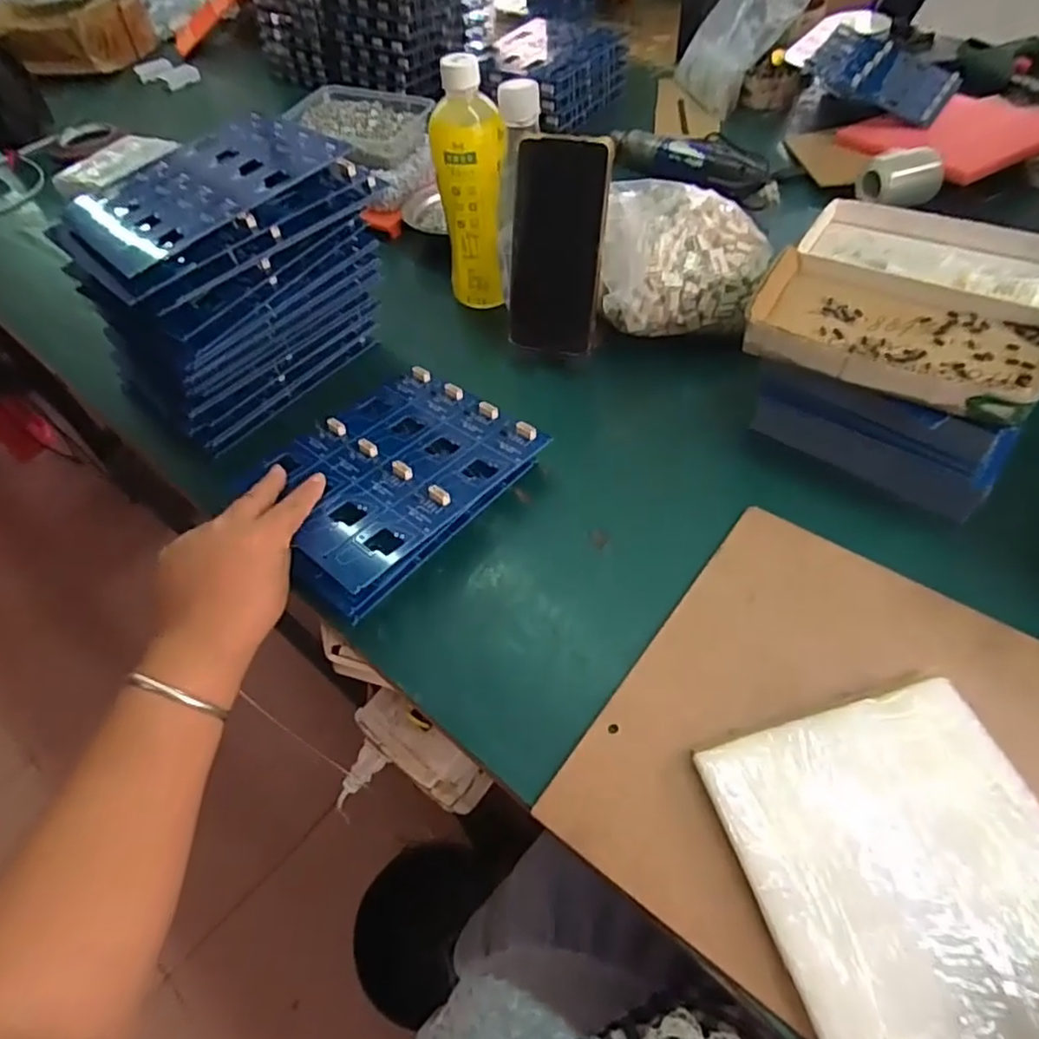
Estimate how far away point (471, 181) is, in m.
0.549
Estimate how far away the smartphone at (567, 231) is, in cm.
55.1
